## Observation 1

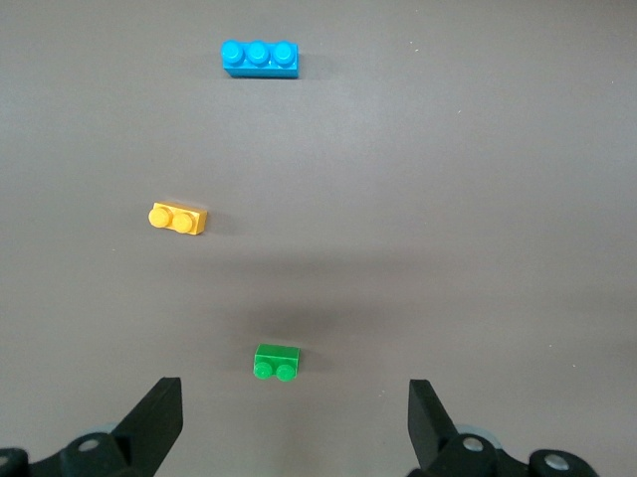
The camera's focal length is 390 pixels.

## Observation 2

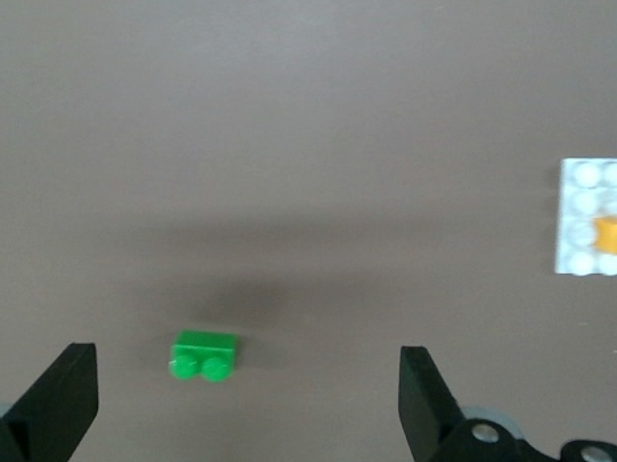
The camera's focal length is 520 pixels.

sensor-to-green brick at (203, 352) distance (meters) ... 0.535
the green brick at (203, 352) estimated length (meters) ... 0.067
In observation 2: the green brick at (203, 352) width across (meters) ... 0.048
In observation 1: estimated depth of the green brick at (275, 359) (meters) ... 0.554
